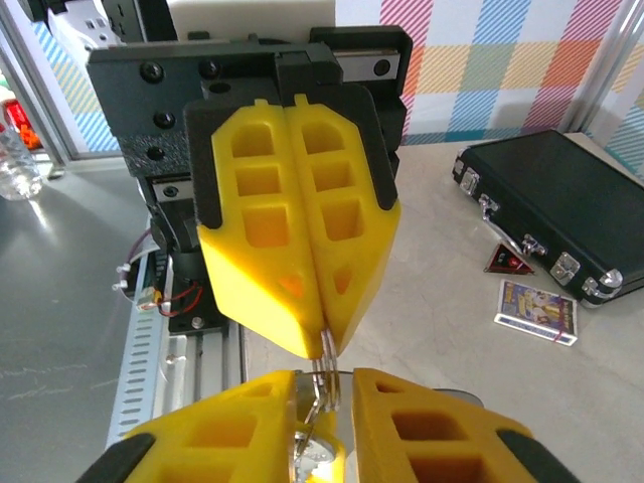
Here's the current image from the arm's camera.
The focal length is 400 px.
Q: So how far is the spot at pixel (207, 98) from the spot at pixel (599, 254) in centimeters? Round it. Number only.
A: 52
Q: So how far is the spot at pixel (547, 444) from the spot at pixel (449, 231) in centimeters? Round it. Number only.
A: 30
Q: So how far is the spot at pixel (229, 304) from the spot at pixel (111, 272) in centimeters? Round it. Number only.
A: 50
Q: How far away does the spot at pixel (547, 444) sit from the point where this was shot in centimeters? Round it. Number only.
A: 39
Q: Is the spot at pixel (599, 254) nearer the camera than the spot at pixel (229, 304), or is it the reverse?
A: spot at pixel (229, 304)
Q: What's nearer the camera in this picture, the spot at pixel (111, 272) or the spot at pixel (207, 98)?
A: spot at pixel (207, 98)
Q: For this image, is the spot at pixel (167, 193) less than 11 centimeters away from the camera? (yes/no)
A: No.
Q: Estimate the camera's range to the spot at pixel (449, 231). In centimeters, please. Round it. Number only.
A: 59
